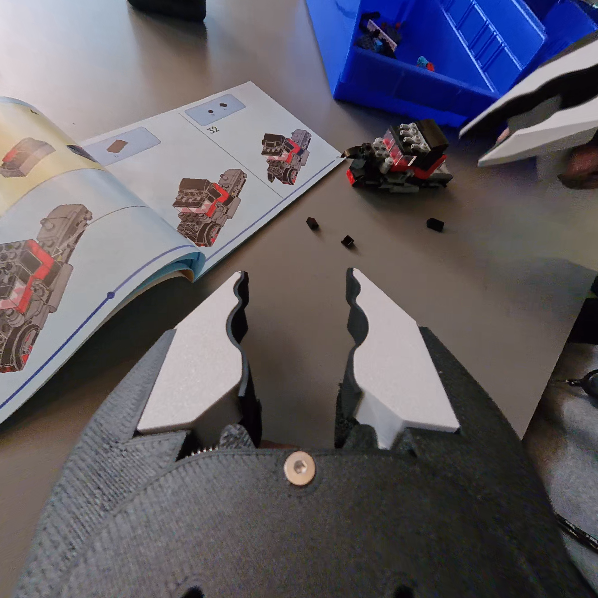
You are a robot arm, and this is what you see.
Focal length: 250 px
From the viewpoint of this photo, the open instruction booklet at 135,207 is 0.131 m away.
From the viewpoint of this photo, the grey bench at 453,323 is 0.208 m away.
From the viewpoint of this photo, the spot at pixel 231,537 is 0.042 m away.
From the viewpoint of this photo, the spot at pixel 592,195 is 0.390 m away.
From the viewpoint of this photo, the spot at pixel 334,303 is 0.184 m away.
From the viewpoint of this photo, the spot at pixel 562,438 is 0.209 m away.
